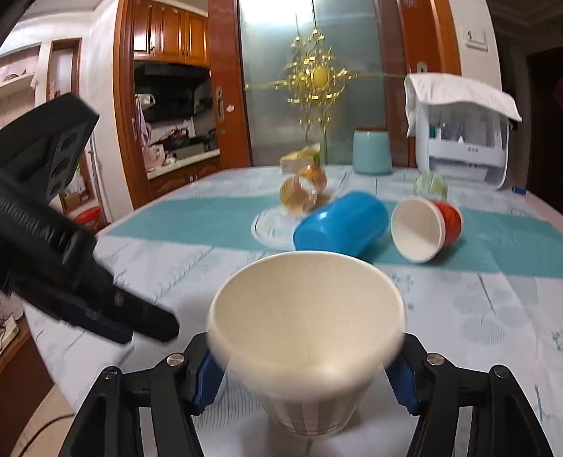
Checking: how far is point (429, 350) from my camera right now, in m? 0.139m.
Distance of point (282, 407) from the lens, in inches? 3.1in.
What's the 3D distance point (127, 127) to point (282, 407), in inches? 62.0in.
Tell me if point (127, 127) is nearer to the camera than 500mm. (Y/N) N.
